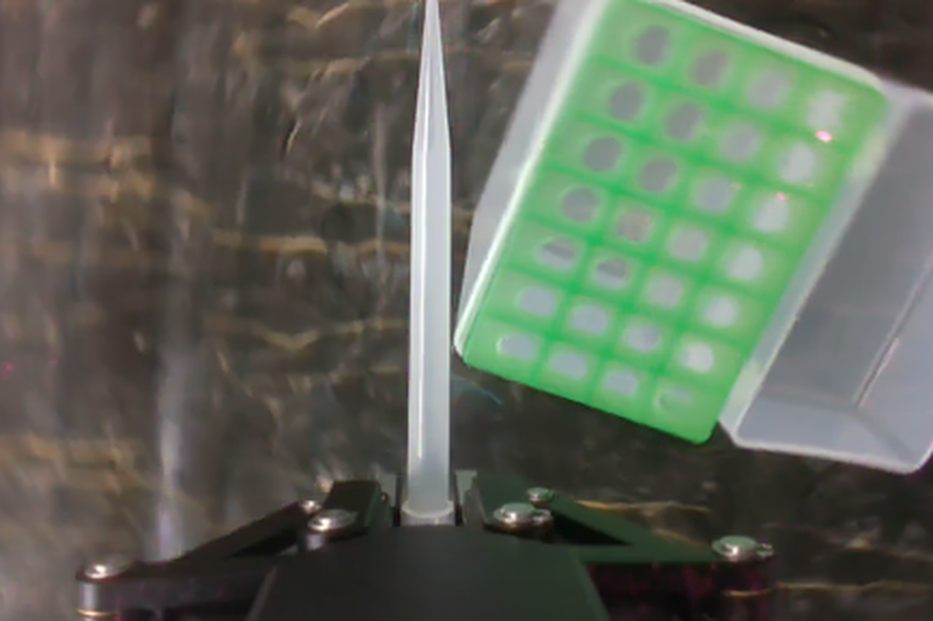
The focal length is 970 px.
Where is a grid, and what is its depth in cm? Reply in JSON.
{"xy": [710, 130], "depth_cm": 27.6}
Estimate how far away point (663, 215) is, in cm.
28.5
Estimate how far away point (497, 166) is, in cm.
42.2
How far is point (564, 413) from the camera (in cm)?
45.8
